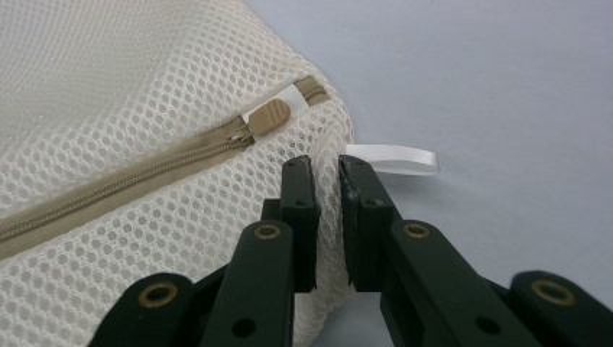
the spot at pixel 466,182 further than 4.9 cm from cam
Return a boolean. true
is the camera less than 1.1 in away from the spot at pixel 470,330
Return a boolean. false
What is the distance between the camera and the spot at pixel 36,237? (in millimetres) 108 mm
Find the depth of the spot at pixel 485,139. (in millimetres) 117 mm
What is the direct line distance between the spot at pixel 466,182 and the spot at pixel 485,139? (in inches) 0.8 in
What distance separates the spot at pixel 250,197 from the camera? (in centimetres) 10.8 cm
